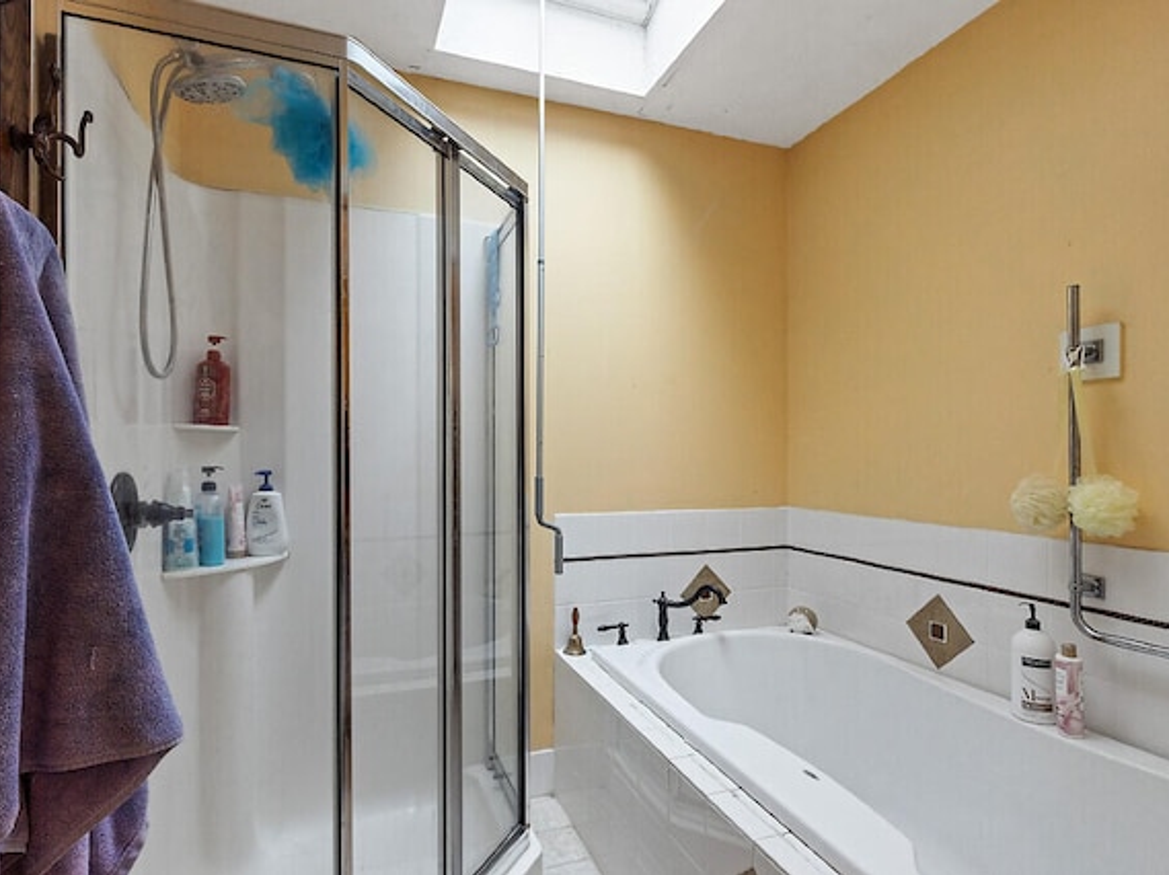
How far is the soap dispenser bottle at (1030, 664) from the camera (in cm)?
143.3
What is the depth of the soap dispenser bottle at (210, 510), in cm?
131.9
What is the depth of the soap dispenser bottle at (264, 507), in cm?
139.1
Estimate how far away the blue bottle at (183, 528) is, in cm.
126.9
